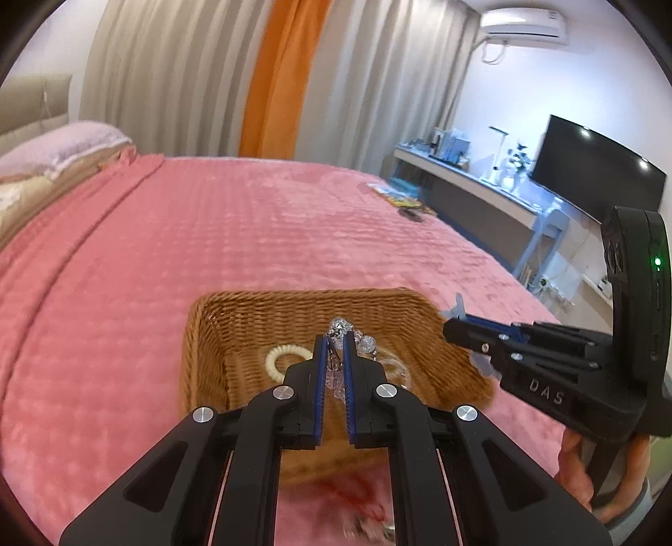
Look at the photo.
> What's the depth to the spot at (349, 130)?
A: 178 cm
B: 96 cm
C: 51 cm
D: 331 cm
A
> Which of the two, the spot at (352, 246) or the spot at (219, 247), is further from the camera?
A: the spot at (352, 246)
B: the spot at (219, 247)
A
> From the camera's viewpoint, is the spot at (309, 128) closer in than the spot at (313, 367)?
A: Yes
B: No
B
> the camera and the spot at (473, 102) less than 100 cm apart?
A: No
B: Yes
A
